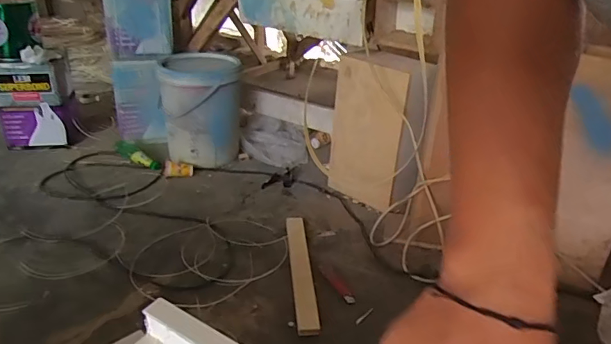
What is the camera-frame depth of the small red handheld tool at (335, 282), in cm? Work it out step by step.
Edges: (321, 264), (354, 303)
Actual size across the line of sight ≈ 13.6 cm
Size in the image = sqrt((354 - 321)^2 + (303 - 264)^2) = 51 px
Focal length ≈ 490 px
Depth = focal length * actual size / size in the image = 490 * 13.6 / 51 = 130.7 cm
